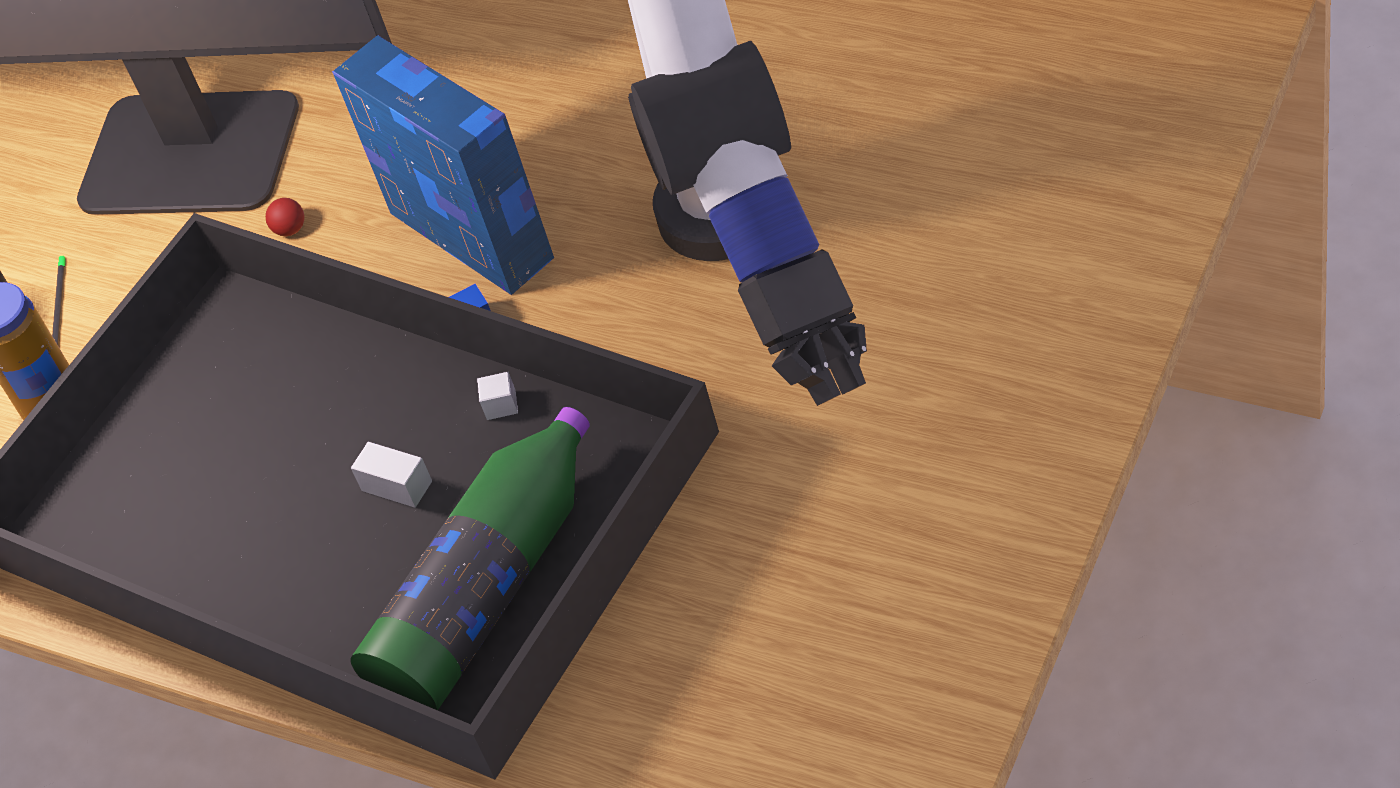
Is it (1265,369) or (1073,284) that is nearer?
(1073,284)

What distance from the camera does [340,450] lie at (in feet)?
7.97

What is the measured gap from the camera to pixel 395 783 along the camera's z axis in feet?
9.91

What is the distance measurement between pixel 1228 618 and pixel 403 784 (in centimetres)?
98.9

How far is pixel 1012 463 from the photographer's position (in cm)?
228.1

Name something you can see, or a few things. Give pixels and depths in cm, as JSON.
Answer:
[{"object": "pen", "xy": [58, 298], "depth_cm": 261.9}, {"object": "box", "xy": [391, 474], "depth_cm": 235.0}]

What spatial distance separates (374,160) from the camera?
2542mm

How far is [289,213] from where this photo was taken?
8.516 ft

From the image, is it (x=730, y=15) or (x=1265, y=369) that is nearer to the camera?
(x=730, y=15)

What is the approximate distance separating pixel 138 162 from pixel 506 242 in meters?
0.49

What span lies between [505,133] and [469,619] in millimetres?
481

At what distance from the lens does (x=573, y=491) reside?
2.30 meters

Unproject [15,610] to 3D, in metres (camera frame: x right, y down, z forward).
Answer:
(-0.642, 0.203, 2.384)

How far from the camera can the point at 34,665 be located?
3226 mm

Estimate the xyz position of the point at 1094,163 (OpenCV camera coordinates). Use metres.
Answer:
(0.386, -0.225, 2.485)

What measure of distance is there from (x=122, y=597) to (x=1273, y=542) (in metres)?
1.39

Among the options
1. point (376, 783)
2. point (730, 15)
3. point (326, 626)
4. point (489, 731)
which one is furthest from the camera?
point (376, 783)

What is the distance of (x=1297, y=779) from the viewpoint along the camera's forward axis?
110.63 inches
